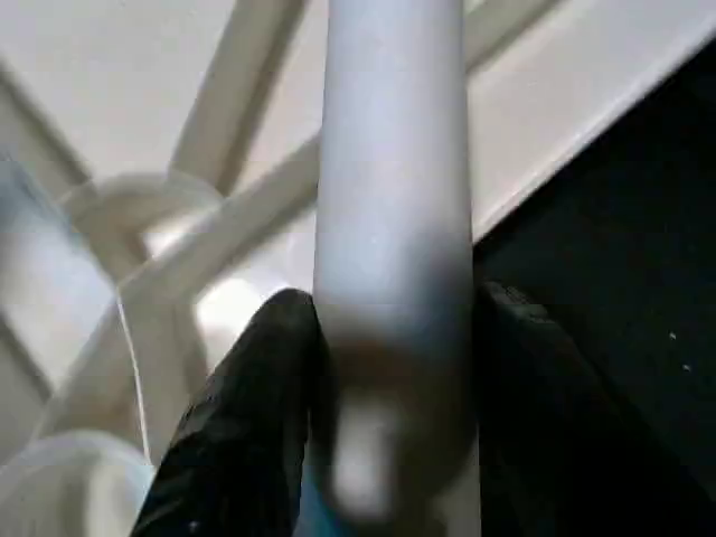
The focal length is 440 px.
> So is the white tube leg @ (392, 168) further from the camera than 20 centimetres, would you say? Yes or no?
no
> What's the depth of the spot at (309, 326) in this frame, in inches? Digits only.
3.6
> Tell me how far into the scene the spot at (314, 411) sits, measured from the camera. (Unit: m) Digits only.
0.094
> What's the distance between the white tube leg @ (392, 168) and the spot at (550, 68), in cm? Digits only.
8.6
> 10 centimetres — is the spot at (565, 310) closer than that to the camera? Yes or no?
no
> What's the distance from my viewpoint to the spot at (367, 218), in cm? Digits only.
10.2
